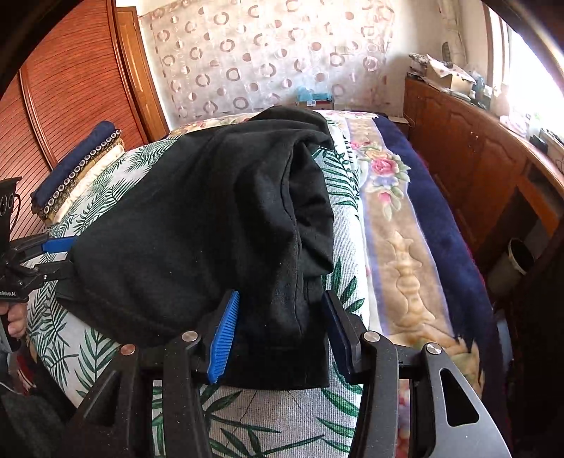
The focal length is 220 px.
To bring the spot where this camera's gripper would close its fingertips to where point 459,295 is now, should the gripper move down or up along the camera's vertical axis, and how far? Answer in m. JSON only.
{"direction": "down", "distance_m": 0.079}

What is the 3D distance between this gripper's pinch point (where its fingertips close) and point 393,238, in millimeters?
466

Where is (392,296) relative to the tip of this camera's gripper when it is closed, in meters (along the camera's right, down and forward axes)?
(0.226, 0.074, 0.272)

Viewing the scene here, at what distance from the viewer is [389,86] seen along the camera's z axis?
1.429 metres

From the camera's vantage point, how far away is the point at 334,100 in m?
1.654

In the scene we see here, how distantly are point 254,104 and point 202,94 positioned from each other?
545 millimetres

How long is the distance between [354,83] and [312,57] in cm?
43.0

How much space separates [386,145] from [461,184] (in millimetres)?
575

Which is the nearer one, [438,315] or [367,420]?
[367,420]

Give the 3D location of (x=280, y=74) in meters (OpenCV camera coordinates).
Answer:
(-0.006, -1.471, 1.546)

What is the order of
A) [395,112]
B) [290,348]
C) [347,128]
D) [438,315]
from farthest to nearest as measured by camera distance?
1. [395,112]
2. [347,128]
3. [438,315]
4. [290,348]

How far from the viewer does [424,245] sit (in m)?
0.464

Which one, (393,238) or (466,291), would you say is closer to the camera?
(466,291)

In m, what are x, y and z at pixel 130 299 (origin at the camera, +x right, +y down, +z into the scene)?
(-0.102, 0.039, 0.122)

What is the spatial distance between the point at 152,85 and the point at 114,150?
2.006 metres

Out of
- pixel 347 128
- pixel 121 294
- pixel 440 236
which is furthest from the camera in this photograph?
pixel 347 128

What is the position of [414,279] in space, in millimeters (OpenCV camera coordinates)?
(288, 82, 413)

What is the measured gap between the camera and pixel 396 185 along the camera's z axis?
0.629m

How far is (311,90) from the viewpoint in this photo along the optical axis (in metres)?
1.623

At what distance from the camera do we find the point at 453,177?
3.359ft

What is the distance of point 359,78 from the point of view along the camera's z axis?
143.9 centimetres

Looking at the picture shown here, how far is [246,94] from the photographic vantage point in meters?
1.718

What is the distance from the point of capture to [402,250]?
18.69 inches

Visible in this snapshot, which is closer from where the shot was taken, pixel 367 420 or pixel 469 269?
pixel 367 420

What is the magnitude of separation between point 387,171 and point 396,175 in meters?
0.034

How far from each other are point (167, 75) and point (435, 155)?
2.487 meters

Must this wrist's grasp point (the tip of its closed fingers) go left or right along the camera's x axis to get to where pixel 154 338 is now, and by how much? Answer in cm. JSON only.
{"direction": "left", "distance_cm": 8.3}
